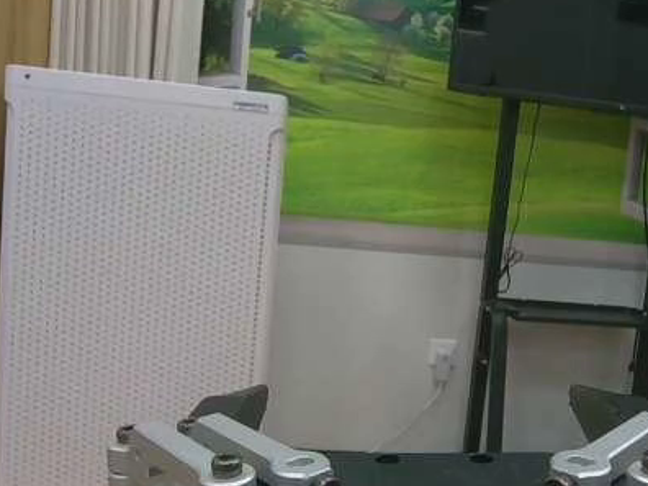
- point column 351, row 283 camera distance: 77.2 in
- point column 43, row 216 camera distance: 54.8 in
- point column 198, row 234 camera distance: 55.3 in
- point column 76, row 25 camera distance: 67.5 in
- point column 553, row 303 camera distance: 74.8 in
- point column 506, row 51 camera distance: 64.2 in
